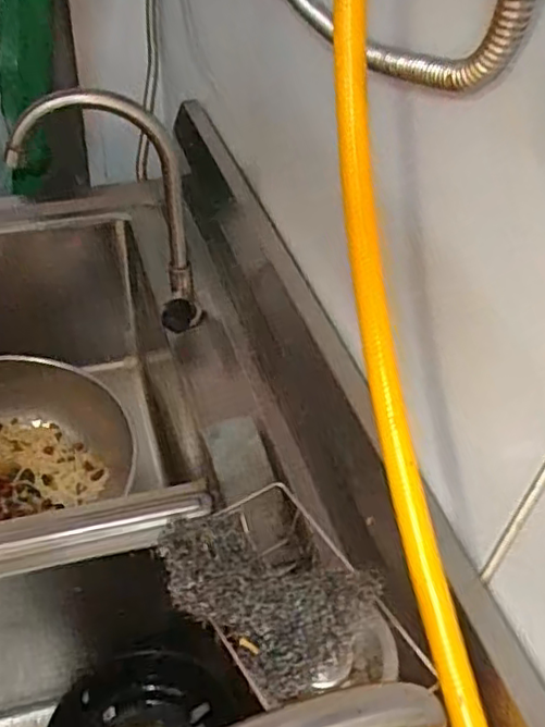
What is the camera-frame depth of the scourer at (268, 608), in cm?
40.3
